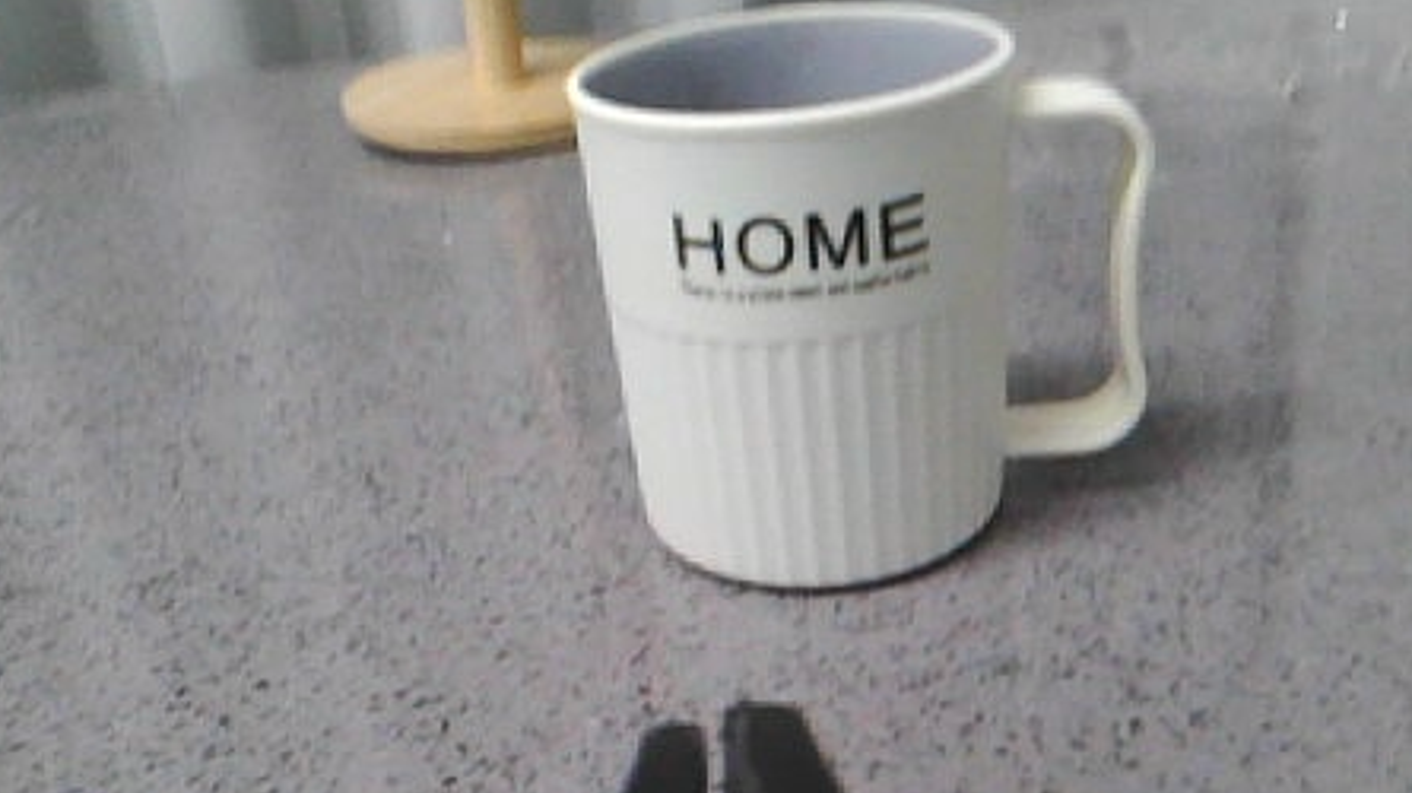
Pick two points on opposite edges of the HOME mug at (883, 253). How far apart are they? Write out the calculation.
Real span ~ 11.7 cm
Edges: (841, 4), (937, 564)
Apparent span = sqrt((937 - 841)**2 + (564 - 4)**2) = 568 px
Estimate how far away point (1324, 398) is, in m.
0.353
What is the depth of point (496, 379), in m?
0.406
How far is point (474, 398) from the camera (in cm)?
39.7
